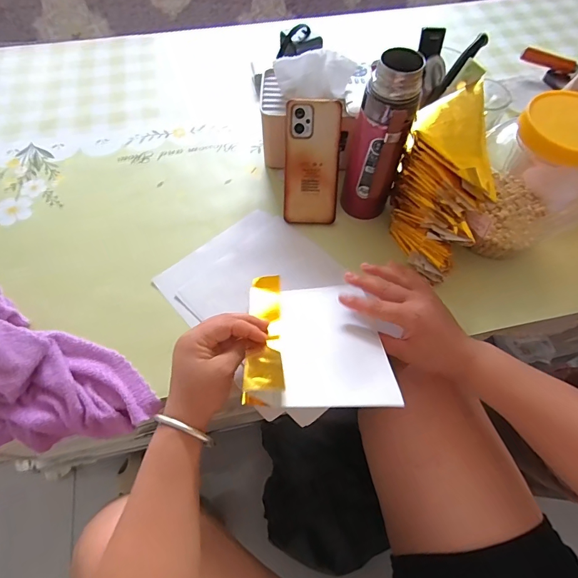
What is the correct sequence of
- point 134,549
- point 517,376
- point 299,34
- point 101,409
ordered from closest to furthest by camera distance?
point 134,549 < point 517,376 < point 101,409 < point 299,34

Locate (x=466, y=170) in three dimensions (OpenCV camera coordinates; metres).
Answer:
(0.181, -0.121, 0.379)

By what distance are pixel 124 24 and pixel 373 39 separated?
741 millimetres

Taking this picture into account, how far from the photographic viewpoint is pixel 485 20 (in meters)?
0.796

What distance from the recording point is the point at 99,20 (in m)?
1.079

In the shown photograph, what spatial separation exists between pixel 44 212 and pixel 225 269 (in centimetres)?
29.6

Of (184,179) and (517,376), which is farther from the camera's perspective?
(184,179)

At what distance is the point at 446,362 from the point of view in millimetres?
385

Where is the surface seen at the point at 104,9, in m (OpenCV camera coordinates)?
(-0.529, -0.801, 1.062)

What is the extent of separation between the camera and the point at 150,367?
1.448 ft

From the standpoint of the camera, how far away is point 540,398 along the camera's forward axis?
14.19 inches

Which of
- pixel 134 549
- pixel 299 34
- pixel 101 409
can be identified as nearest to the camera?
pixel 134 549

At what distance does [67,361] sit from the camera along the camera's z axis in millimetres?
432

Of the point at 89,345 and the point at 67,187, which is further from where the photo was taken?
the point at 67,187

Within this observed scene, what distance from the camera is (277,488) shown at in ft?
2.363

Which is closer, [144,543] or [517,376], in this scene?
[144,543]

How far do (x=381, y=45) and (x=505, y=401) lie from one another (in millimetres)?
814

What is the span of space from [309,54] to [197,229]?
28.7cm

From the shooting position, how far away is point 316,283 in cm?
49.4

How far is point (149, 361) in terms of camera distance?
1.459ft

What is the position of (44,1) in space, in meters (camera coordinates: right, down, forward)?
(-0.667, -0.785, 1.014)

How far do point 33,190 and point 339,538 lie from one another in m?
0.767

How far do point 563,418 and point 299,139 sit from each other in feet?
1.452
